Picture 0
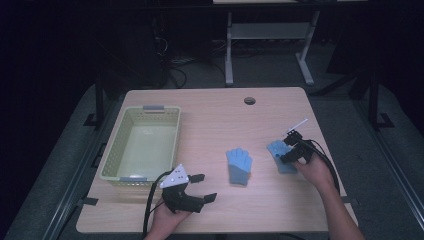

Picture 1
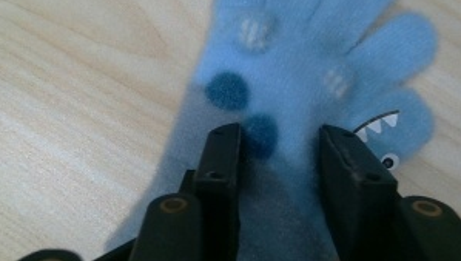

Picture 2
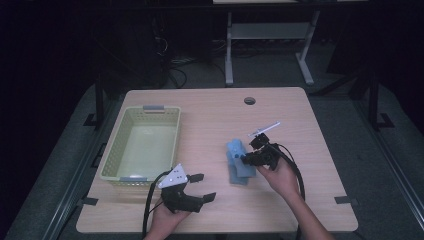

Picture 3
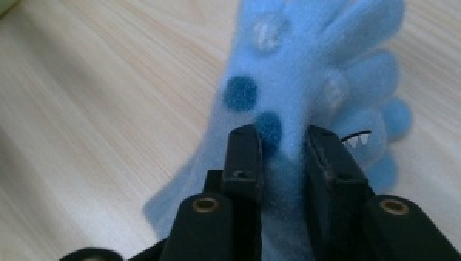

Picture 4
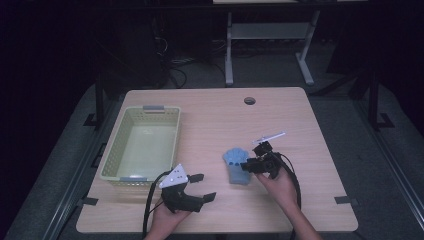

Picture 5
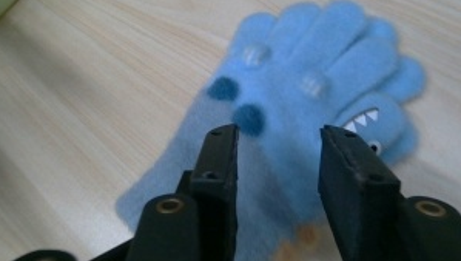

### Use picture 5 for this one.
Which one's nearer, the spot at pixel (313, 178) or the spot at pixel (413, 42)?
The spot at pixel (313, 178).

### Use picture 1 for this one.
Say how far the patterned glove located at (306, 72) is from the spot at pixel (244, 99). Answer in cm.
2.1cm.

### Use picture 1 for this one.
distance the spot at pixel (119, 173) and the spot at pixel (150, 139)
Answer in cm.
1.5cm.

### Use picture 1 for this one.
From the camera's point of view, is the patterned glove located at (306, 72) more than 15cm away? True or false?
False.

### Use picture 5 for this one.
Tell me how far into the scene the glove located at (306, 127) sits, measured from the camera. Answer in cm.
13.2cm.

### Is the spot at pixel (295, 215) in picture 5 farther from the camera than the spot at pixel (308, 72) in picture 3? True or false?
True.

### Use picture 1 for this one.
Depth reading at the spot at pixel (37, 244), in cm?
11.5cm.

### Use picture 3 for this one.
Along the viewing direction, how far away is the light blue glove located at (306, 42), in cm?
8.7cm.

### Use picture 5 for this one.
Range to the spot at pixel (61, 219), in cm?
17.1cm.

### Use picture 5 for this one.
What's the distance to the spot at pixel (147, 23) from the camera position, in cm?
19.9cm.

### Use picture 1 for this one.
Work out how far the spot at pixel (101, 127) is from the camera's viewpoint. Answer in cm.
11.6cm.

